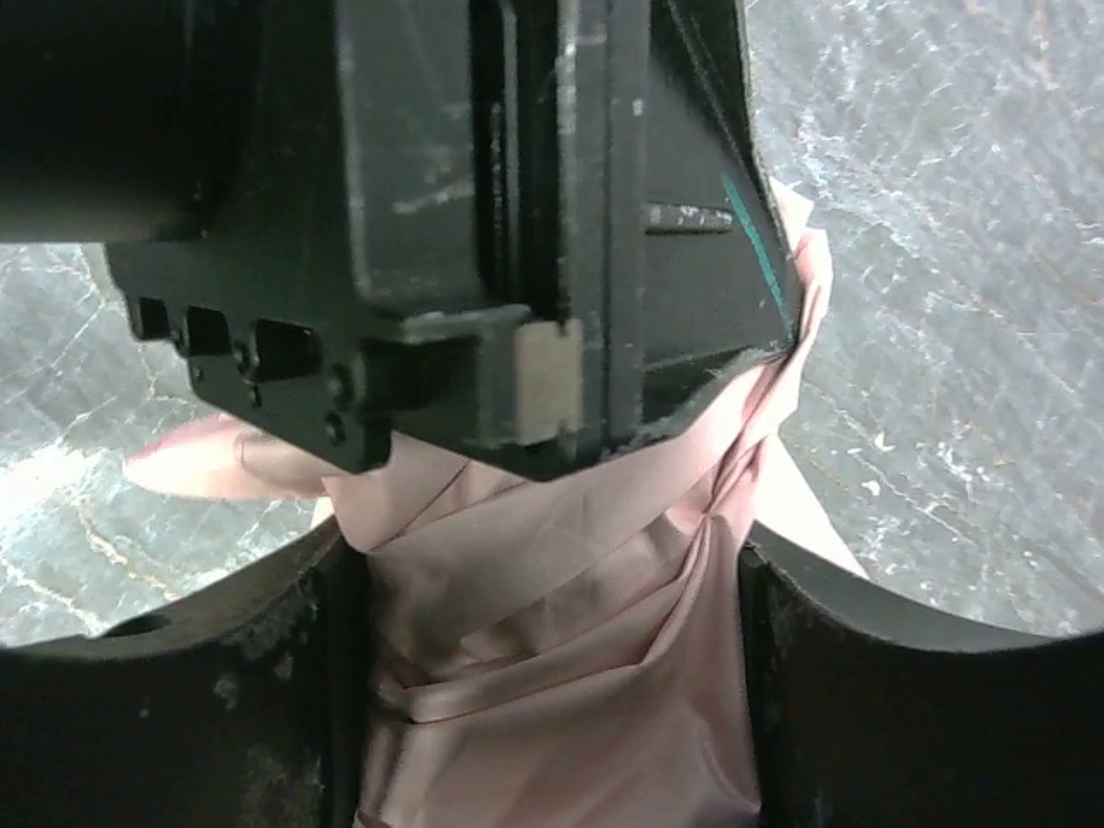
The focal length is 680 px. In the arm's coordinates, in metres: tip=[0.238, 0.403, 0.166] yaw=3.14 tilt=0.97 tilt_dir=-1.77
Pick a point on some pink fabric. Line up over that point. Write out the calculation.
Pink fabric: pixel (561, 630)
Spot straight below the gripper: (539, 496)
Error right in the image ≈ -0.008 m (measured in the arm's xy plane; from this camera angle, the point appears right of the landing spot)
Error up in the image ≈ -0.020 m
Image right, in the arm's axes = (cos(yaw), sin(yaw)) = (cos(3.14), sin(3.14)) = (-1.000, 0.002)
Image up, in the arm's axes = (-sin(yaw), cos(yaw)) = (-0.002, -1.000)
Move = error right × image right + error up × image up = -0.008 × (-1.000, 0.002) + (-0.020) × (-0.002, -1.000) = (0.008, 0.020) m
Goal = tip + move = (0.238, 0.403) + (0.008, 0.020) = (0.246, 0.423) m
Length of the move = √(0.008² + 0.020²) = 0.022 m
Already lined up (within 0.02 m)? 0.022 ≥ 0.02, so no
